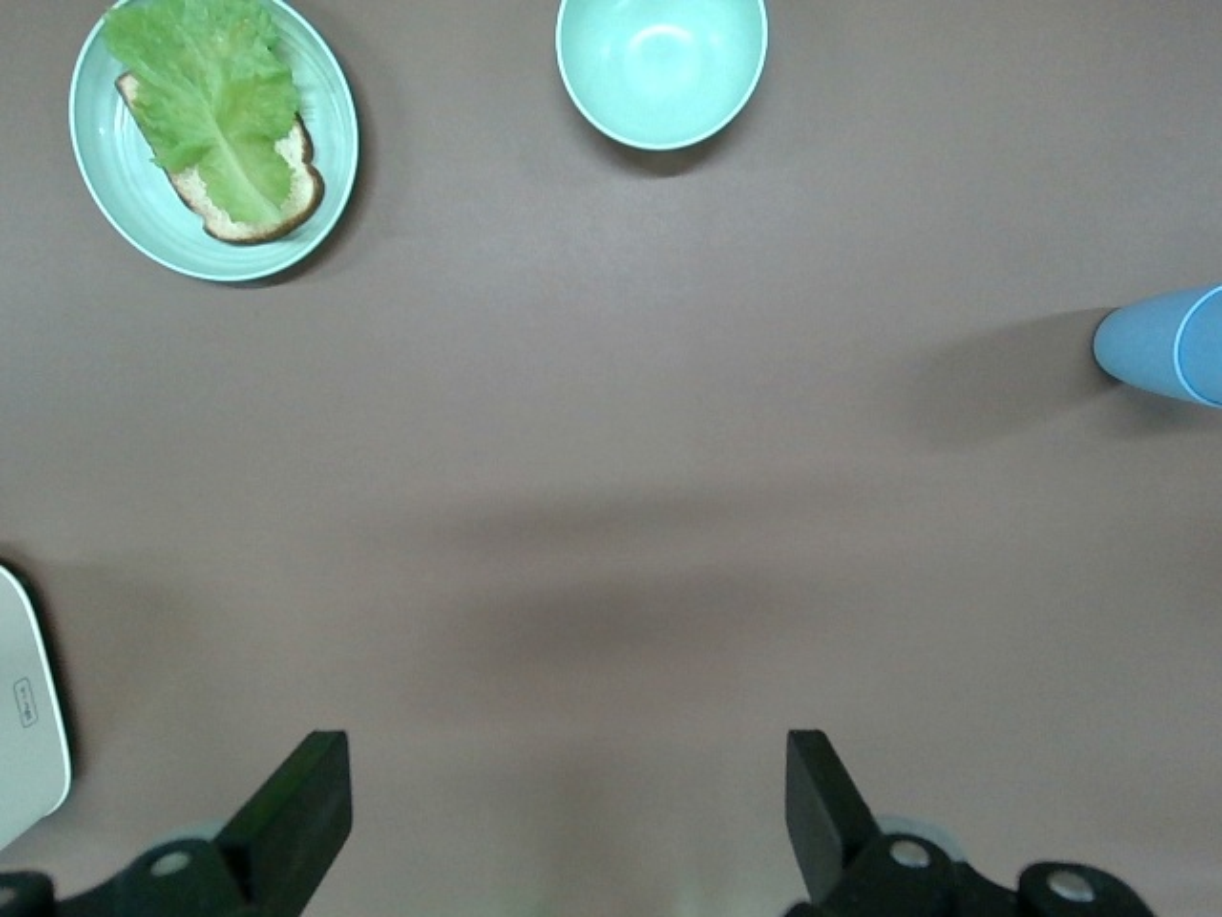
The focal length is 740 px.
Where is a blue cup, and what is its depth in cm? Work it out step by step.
Position in the image: (1159, 344)
Edge pixels: (1158, 297), (1158, 392)
Size in pixels = 392 − 297 = 95 px
True size ≈ 6.4 cm
Depth = focal length × true size ÷ size in pixels = 740 × 6.4 ÷ 95 = 49.9 cm
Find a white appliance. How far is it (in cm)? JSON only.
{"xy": [35, 765], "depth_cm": 58.7}
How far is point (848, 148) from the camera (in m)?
0.531
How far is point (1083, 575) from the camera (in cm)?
58.7
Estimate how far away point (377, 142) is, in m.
0.533
